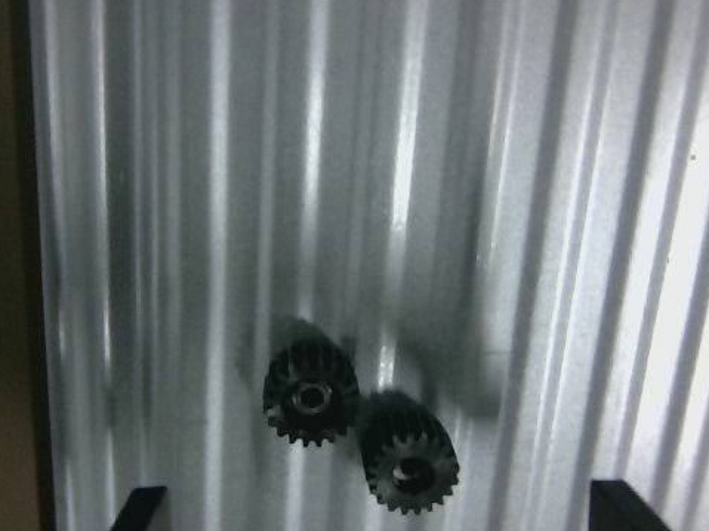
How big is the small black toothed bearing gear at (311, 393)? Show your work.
True size ≈ 2.3 cm
Edge pixels: (311, 337), (311, 441)
Size in pixels = 441 - 337 = 104 px
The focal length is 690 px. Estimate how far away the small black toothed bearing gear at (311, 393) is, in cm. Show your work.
Distance from the camera = focal length · true size / size in pixels = 690 · 2.3 / 104 = 15.3 cm
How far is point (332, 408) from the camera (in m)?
0.15
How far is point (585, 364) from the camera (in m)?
0.16
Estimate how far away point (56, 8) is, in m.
0.14
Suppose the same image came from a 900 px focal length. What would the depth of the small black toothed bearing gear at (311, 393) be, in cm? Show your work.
Distance from the camera = focal length · true size / size in pixels = 900 · 2.3 / 104 = 19.9 cm
